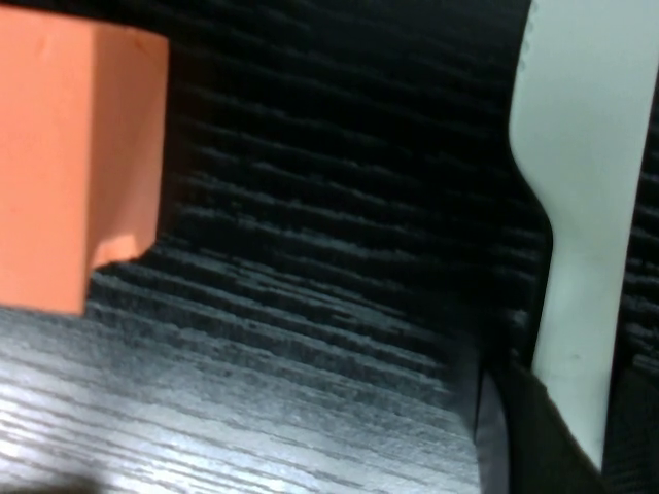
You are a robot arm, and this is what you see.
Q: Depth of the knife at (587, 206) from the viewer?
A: 0.104 meters
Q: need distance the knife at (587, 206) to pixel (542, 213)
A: 0.007 meters
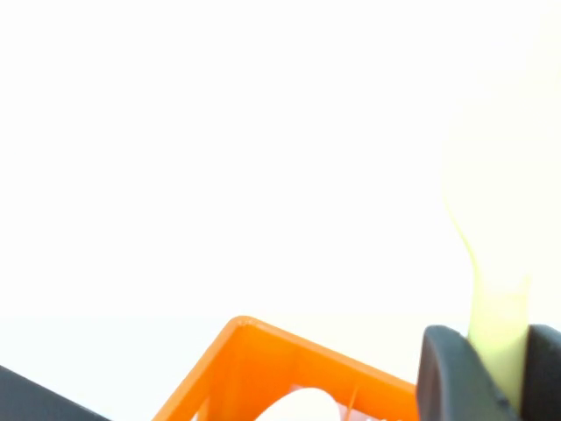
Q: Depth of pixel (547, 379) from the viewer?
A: 0.104 meters
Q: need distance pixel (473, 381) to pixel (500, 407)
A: 0.008 meters
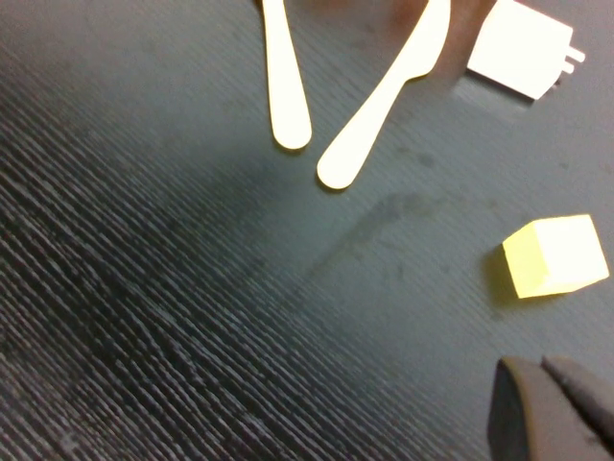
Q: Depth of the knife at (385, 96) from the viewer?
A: 0.370 meters
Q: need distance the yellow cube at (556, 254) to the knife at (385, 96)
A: 0.142 meters
